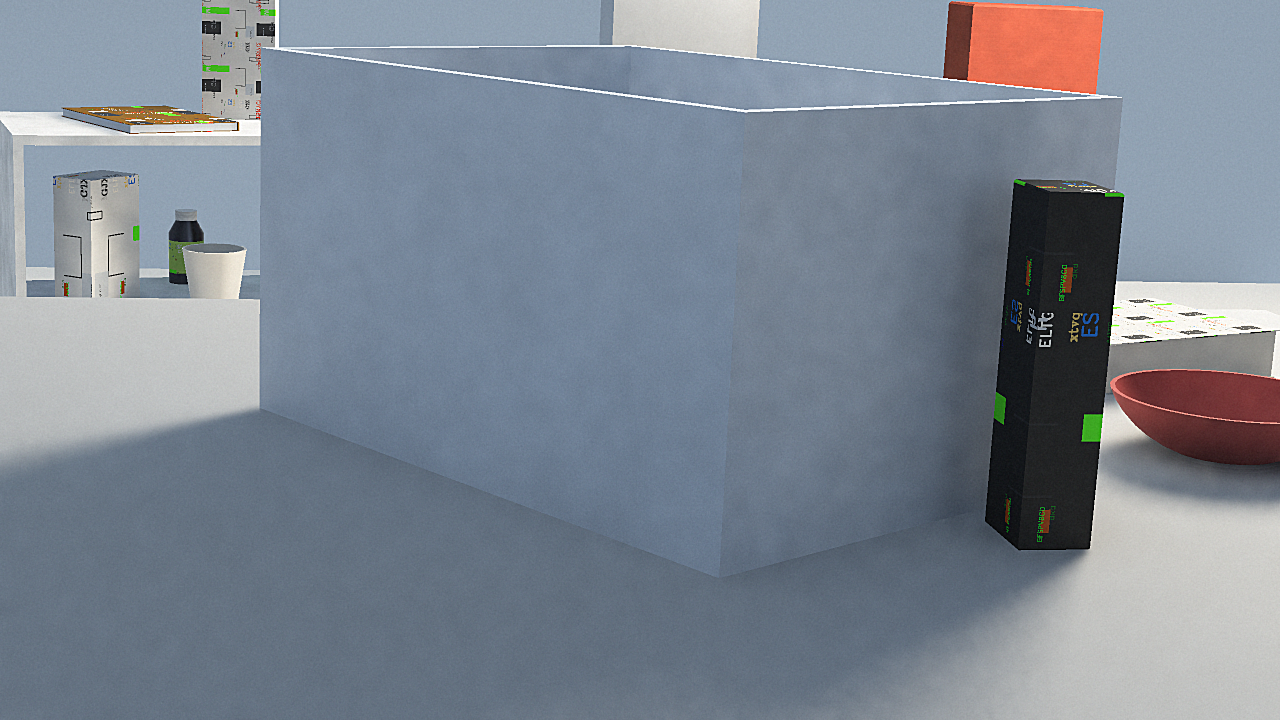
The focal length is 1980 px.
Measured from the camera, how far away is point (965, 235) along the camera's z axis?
1.018 metres

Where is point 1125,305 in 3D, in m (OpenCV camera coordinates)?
(0.370, -0.042, 1.507)

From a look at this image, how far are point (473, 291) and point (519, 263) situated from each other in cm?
4.3

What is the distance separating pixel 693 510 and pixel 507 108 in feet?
0.759

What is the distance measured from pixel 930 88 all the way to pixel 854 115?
0.823 feet

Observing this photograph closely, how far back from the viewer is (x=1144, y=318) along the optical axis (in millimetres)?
1457

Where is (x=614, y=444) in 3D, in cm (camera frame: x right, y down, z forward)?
(-1.3, 4.2, 98.1)

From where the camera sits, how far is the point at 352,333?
3.731ft

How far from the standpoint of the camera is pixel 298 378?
118.4cm

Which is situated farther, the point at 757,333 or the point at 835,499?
the point at 835,499

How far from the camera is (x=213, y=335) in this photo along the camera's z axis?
142.2cm

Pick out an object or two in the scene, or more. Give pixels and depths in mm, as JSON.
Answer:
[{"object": "bowl", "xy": [1207, 402], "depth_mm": 1275}]

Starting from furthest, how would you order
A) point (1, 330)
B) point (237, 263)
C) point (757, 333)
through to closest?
point (237, 263) > point (1, 330) > point (757, 333)

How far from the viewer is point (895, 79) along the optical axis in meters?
1.196

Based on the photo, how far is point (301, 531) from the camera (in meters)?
0.978

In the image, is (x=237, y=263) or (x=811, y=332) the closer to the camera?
(x=811, y=332)

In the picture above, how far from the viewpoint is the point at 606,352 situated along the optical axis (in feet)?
3.207

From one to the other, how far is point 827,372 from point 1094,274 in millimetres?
142
